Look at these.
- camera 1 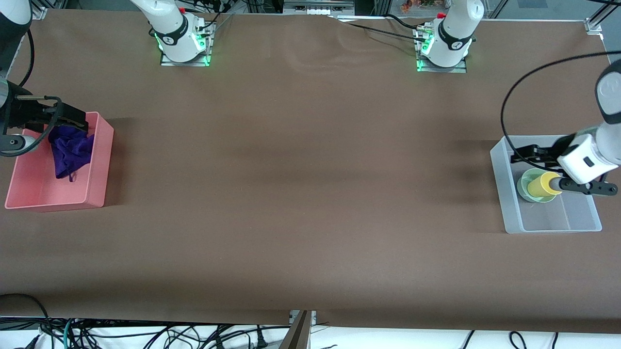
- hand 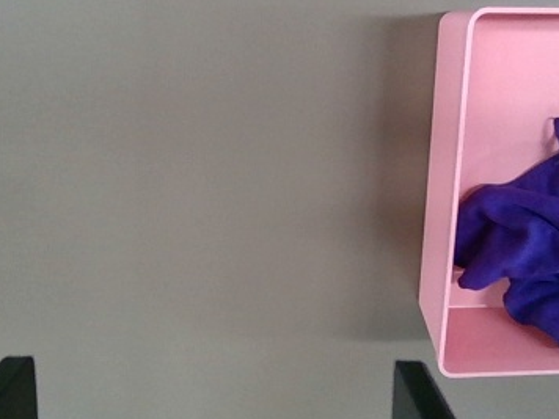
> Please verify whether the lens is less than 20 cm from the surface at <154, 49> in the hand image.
no
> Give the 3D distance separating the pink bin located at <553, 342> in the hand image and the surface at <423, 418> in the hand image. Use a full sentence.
The straight-line distance between the pink bin located at <553, 342> in the hand image and the surface at <423, 418> in the hand image is 54 cm.
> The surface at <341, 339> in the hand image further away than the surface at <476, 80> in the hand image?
yes
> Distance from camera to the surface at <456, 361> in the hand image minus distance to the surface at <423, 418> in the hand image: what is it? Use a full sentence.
The depth of the surface at <456, 361> in the hand image exceeds that of the surface at <423, 418> in the hand image by 45 cm.
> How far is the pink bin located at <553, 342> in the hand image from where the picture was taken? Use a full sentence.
In camera coordinates, the pink bin located at <553, 342> in the hand image has a depth of 60 cm.
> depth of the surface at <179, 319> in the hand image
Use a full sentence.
The surface at <179, 319> in the hand image has a depth from the camera of 64 cm.
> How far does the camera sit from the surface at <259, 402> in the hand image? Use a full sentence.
The surface at <259, 402> in the hand image appears at a camera distance of 68 cm.
